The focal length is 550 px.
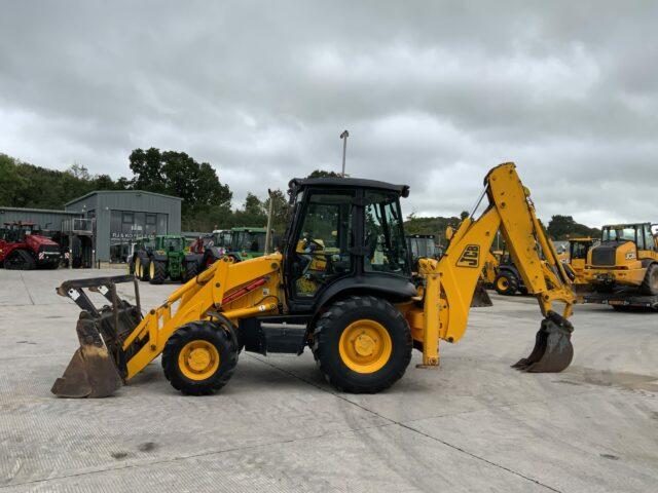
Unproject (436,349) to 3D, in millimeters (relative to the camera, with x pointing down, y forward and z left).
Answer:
(1164, 6207, -1211)

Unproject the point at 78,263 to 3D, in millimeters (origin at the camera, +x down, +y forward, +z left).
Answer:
(1146, 37219, 16918)

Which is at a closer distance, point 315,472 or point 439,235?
point 315,472

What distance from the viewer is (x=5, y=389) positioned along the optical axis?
5.96 meters

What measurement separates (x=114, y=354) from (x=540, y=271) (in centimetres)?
534

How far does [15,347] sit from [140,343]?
3448 millimetres

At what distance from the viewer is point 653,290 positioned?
1592 centimetres

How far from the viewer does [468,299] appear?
22.0 ft

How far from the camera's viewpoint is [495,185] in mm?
7062

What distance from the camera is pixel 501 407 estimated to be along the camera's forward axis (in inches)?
224

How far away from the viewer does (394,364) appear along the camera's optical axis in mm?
5977

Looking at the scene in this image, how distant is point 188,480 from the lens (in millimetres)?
3736

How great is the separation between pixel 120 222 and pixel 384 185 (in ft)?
128

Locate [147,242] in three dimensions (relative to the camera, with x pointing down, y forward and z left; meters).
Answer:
(-0.19, 28.55, 9.41)

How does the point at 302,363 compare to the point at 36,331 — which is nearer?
the point at 302,363

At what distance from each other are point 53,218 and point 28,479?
4467 centimetres

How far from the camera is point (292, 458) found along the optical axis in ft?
13.6

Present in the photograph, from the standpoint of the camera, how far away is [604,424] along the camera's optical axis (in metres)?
5.14

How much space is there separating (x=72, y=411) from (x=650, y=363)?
25.9 feet

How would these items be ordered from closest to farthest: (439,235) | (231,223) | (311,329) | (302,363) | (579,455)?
(579,455)
(311,329)
(302,363)
(439,235)
(231,223)

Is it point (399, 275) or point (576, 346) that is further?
point (576, 346)

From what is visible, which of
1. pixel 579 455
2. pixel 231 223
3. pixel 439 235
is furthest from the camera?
pixel 231 223

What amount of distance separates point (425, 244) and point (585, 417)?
2253 centimetres
